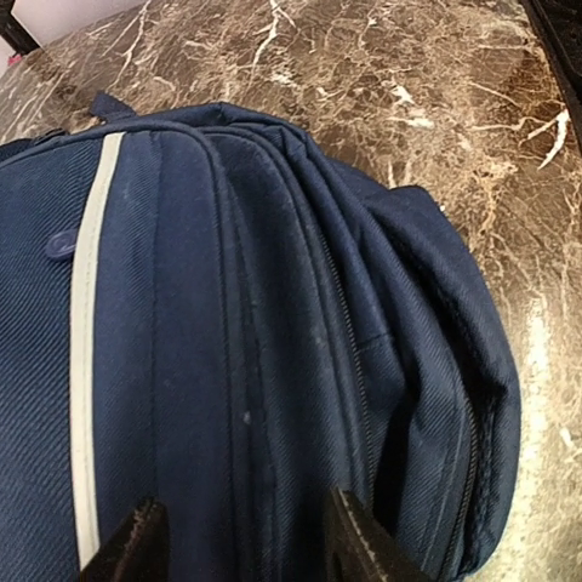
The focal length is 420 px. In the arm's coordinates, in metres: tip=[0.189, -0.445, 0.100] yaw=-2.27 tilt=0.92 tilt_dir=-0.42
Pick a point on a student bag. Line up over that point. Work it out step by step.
Student bag: pixel (164, 304)
Spot straight below the gripper: (255, 511)
Offset right in the picture: about -0.027 m
Offset up in the picture: about 0.061 m
Picture right, in the arm's axes = (cos(yaw), sin(yaw)) = (cos(-2.27), sin(-2.27)) = (-0.644, -0.765)
Picture up, in the arm's axes = (-sin(yaw), cos(yaw)) = (0.765, -0.644)
Move = offset right * picture right + offset up * picture up = -0.027 * (-0.644, -0.765) + 0.061 * (0.765, -0.644) = (0.064, -0.019) m
Goal = tip + move = (0.189, -0.445) + (0.064, -0.019) = (0.253, -0.464) m
Length of the move = sqrt(0.064^2 + (-0.019)^2) = 0.067 m
Already lined up (within 0.02 m)? 0.067 >= 0.02, so no
